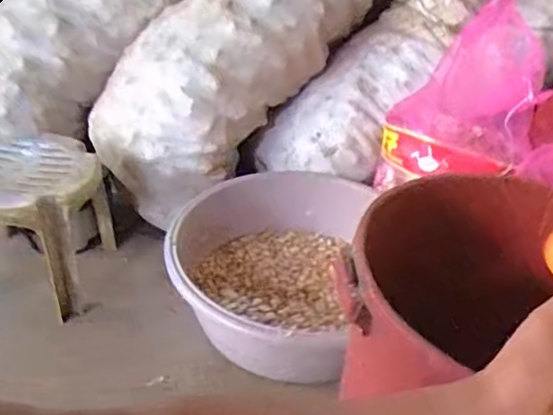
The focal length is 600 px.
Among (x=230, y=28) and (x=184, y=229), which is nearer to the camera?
(x=230, y=28)

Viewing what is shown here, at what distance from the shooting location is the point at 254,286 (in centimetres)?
135.2

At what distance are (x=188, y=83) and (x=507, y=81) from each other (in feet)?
2.32

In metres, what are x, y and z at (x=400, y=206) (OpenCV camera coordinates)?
(0.186, -0.002, 0.909)

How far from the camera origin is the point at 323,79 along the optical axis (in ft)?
5.24

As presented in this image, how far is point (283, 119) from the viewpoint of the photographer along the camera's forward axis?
1.52 meters

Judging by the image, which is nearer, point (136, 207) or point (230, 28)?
point (230, 28)

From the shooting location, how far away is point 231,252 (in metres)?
1.46

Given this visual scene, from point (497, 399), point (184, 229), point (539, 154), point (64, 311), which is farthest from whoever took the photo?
point (184, 229)

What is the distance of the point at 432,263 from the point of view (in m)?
0.96

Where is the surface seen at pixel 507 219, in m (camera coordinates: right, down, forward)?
(0.348, 0.018, 0.915)

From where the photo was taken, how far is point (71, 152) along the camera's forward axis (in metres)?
1.28

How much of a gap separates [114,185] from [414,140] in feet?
2.37

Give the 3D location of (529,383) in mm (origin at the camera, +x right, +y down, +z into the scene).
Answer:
(158, 110, 380)

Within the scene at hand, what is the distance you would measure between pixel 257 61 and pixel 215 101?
151mm

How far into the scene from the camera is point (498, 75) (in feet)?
4.41

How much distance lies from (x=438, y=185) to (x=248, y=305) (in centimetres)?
58.6

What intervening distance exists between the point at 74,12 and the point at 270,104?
0.54 m

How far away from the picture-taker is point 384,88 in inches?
60.49

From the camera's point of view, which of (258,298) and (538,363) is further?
(258,298)

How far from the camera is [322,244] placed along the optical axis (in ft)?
4.99

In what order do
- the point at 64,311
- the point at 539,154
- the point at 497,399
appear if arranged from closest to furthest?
the point at 497,399, the point at 539,154, the point at 64,311

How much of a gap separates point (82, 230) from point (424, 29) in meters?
1.01
